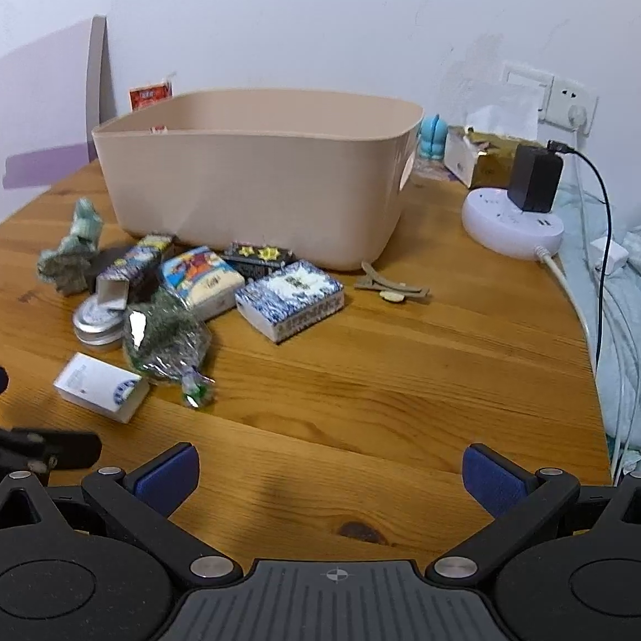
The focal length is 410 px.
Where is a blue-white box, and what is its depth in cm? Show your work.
Location: (290, 300)
Endpoints: (248, 322), (331, 277)
Apparent size = sqrt((331 - 248)^2 + (322 - 277)^2) = 94 px
Physical size: about 6.7 cm
Distance = focal length * physical size / apparent size = 410 * 6.7 / 94 = 29.2 cm
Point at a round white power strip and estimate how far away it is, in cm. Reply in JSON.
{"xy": [512, 222], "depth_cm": 36.4}
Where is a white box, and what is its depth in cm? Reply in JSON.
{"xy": [100, 385], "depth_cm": 22.3}
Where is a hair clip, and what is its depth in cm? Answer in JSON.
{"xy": [392, 289], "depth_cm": 31.3}
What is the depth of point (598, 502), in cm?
7.7
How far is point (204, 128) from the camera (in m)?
0.447
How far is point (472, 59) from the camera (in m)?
0.522
